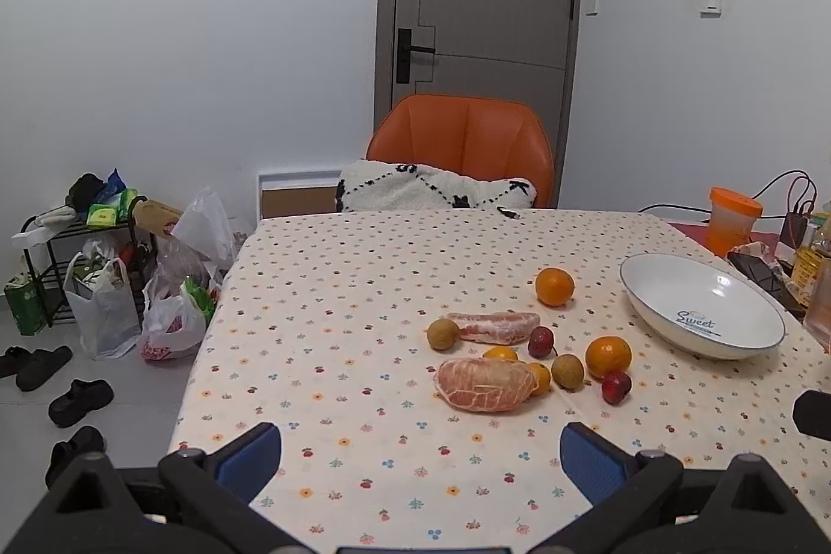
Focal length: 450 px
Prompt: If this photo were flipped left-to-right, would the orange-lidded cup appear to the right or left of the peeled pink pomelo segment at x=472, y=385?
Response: Left

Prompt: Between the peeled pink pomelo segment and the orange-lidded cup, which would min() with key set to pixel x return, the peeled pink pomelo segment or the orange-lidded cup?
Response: The peeled pink pomelo segment

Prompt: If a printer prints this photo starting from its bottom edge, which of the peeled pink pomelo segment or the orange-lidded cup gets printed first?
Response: The peeled pink pomelo segment

